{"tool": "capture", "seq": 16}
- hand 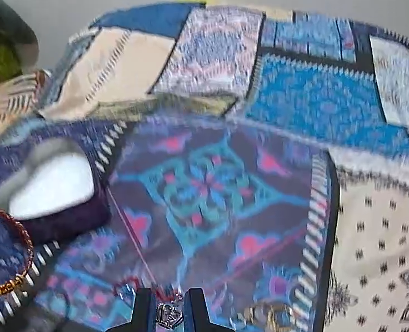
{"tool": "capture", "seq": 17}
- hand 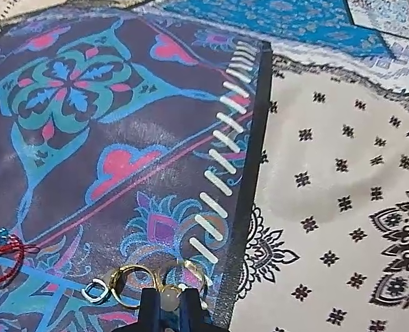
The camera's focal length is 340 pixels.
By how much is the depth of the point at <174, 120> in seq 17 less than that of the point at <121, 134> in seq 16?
18.1 centimeters
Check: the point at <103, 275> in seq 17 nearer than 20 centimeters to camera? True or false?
true
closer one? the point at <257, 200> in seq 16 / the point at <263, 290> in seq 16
the point at <263, 290> in seq 16
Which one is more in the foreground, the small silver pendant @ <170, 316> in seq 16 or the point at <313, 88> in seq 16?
the small silver pendant @ <170, 316> in seq 16
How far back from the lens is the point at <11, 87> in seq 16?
103.5 centimeters
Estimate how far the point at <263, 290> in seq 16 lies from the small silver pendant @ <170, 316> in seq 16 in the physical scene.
6.7 centimeters
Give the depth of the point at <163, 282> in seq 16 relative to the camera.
23.3 centimeters
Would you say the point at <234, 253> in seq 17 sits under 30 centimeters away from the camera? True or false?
true
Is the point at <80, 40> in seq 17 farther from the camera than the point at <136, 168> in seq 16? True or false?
false
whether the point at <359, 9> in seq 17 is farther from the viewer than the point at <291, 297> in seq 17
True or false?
true
